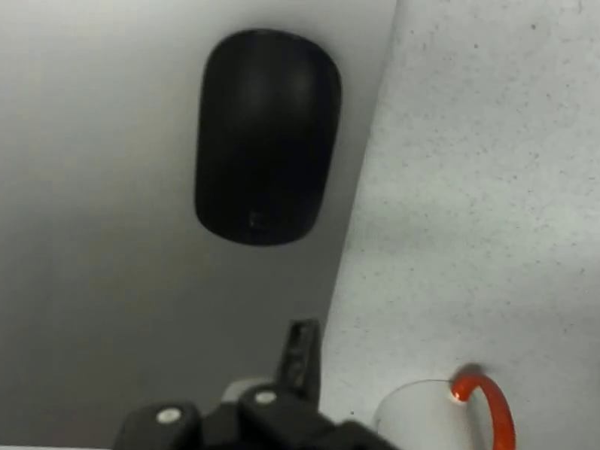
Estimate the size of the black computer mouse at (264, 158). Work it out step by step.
Physical span: about 10.8 cm
Edges: (256, 244), (277, 31)
Apparent span = sqrt((277 - 256)^2 + (244 - 31)^2) = 214 px
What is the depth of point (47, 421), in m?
0.415
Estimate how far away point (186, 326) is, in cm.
35.9
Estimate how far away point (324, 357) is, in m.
0.401
